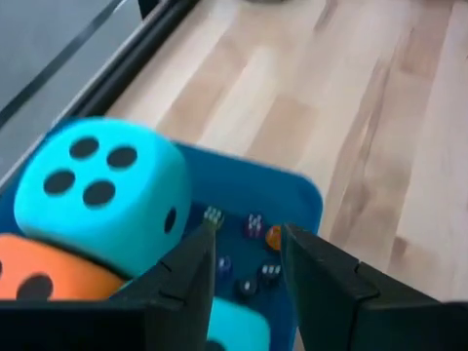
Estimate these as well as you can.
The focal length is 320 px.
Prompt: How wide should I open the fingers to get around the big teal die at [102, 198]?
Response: roughly 10.1 cm

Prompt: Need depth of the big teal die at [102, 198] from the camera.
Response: roughly 16.3 cm

